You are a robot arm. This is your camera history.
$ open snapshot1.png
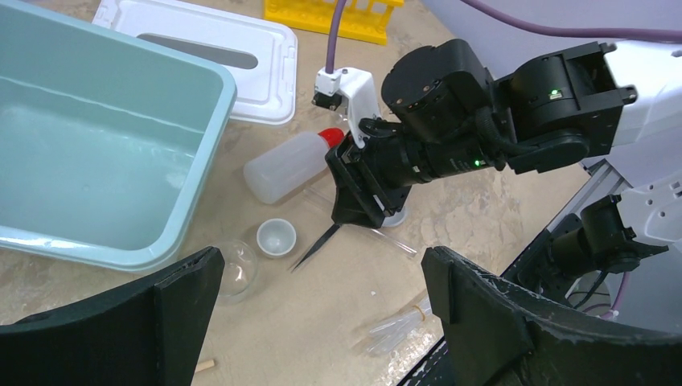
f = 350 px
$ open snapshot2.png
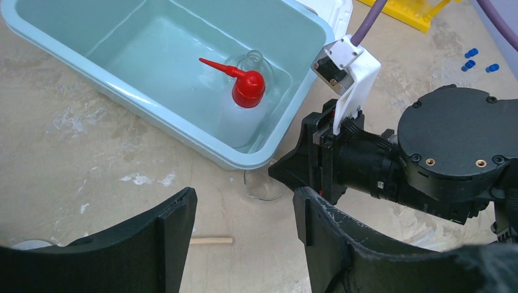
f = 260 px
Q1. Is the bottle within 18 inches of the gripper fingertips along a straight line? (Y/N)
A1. Y.

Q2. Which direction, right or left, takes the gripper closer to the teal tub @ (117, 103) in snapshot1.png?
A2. Left.

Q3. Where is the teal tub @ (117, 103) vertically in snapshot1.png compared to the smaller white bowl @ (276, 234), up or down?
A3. Up.

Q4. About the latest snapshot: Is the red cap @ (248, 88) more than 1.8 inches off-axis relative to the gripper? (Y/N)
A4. N.

